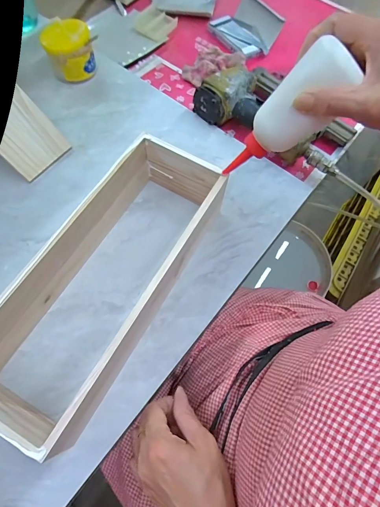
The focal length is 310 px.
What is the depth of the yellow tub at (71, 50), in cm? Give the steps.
Opposite edges: (69, 18), (69, 82)
Real span ≈ 10.9 cm
Span in the image = 82 - 18 = 64 px
Distance = focal length * real span / span in the image = 310 * 10.9 / 64 = 52.8 cm
